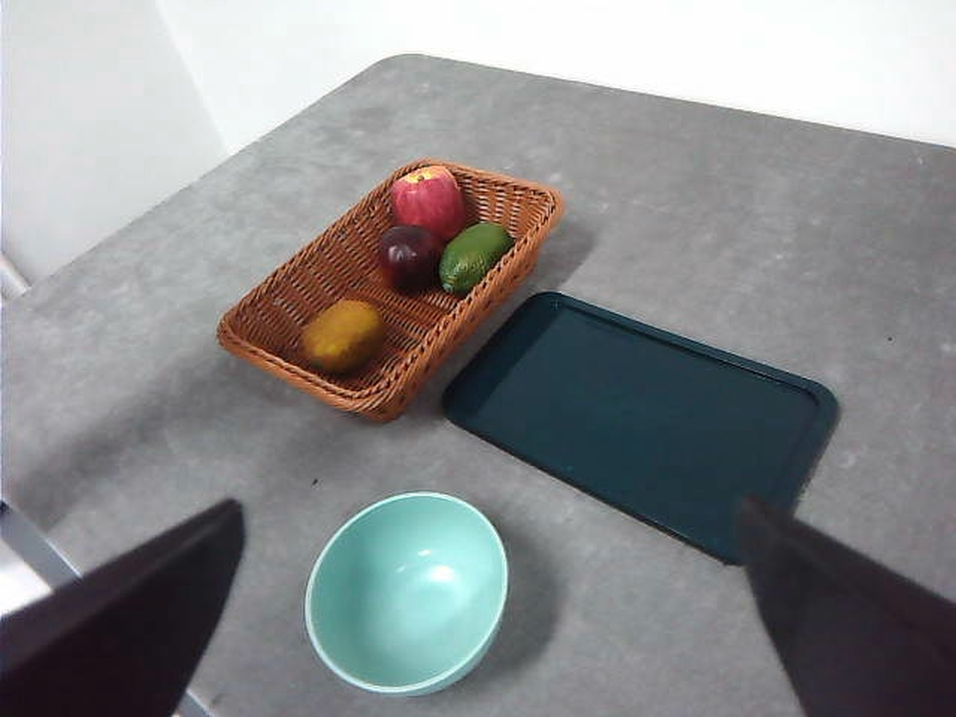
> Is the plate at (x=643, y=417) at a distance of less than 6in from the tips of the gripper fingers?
no
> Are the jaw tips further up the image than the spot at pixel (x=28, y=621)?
Yes.
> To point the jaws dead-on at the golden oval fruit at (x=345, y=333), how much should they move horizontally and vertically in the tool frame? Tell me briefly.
Move the gripper 4.7in to the left and 4.4in down.
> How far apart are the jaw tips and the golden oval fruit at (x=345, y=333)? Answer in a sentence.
The golden oval fruit at (x=345, y=333) is located 17.7in from the end effector's fingertips.
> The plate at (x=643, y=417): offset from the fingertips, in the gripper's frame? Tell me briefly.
You'd move 4.5in to the right, 6.1in down and 13.9in forward.
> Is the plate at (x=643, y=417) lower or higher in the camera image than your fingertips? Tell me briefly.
In the camera image, the plate at (x=643, y=417) appears higher than the fingertips.
